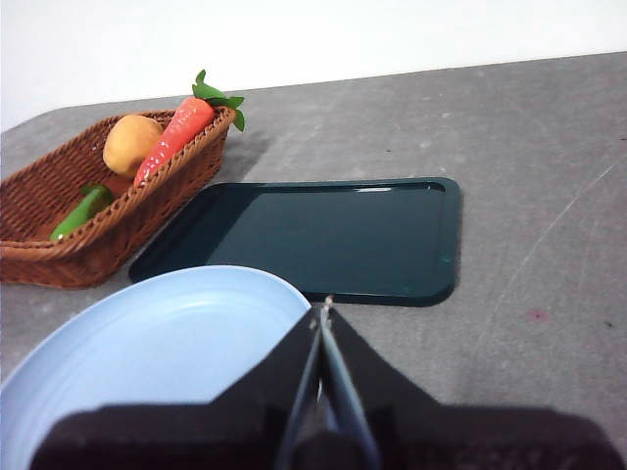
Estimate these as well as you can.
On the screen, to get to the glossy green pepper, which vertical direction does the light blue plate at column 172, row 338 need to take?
Up.
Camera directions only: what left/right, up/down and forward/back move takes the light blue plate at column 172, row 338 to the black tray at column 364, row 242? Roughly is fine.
Right 134mm, up 63mm, forward 58mm.
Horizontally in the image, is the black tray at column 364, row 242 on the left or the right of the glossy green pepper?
Right.
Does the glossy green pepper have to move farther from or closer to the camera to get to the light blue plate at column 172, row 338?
Closer.
